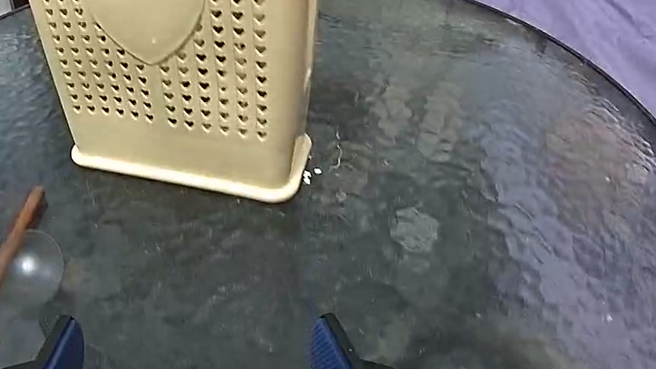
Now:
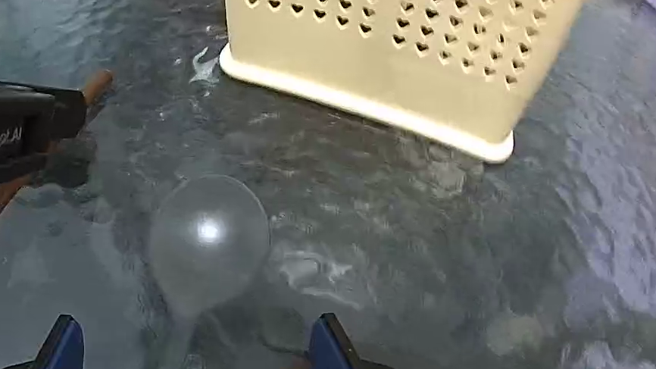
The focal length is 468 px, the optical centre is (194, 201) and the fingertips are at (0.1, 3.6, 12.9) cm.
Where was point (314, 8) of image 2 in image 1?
[115, 108]
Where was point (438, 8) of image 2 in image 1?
[190, 92]
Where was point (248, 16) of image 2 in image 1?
[79, 119]
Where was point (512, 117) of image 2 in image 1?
[279, 164]
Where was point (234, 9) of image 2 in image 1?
[70, 115]
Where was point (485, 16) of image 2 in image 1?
[224, 90]
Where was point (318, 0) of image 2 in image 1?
[116, 101]
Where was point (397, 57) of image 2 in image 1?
[176, 133]
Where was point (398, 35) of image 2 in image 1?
[171, 117]
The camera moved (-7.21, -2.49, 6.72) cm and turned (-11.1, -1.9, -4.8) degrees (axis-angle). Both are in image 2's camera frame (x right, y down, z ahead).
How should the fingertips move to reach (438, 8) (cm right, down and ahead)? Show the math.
In image 1: (190, 92)
Lens distortion: too large to triangulate
Depth ≈ 13.3 cm
Right of the camera ≈ 8.3 cm
Down from the camera ≈ -6.5 cm
From the fingertips = (right, down, depth) − fingertips = (8.3, -6.5, 13.3) − (0.1, 3.6, 12.9) = (8.2, -10.1, 0.4) cm
Would closing now pinch that exact spot? no
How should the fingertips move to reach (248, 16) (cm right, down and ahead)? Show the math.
In image 1: (79, 119)
Lens distortion: small
Without the rotation = (79, 119) rotated by (11.1, 1.9, 4.8) degrees = (101, 13)
Parallax in x = 101 − 248 = -147 px
Pixels from centre = 101 − 194 = -93 px
Depth = (focal length × move right − pixels from centre × move ahead) / parallax = (468 × (-7.21) − (-93) × 6.72) / (-147) = (-3374.28 − (-624.96)) / (-147) = -2749.32 / (-147) = 18.7 cm
Right of the camera ≈ 2.3 cm
Down from the camera ≈ -7.8 cm
From the fingertips = (right, down, depth) − fingertips = (2.3, -7.8, 18.7) − (0.1, 3.6, 12.9) = (2.2, -11.4, 5.8) cm
Would closing now pinch that exact spot? no
